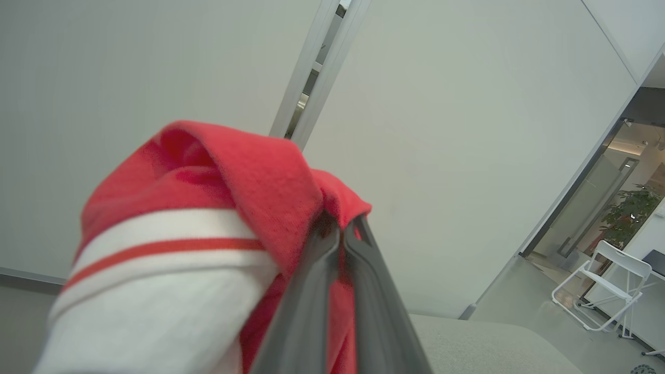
From where the picture was taken, the surface at (362, 74) is about 0.579 m away.
The z-distance from the camera to the surface at (516, 167) is 0.827 m.
The distance between the lens and the surface at (426, 290) is 0.963 m.
In camera coordinates, the surface at (575, 216) has a depth of 3.529 m.
In this image, the depth of the surface at (519, 338) is roughly 0.664 m.
